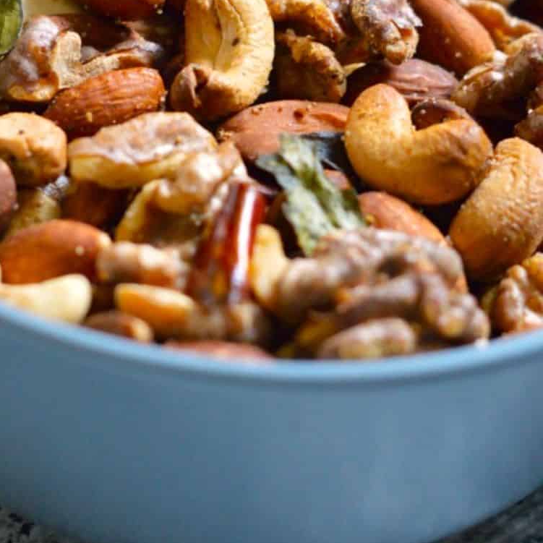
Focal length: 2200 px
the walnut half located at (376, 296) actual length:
2.7 centimetres
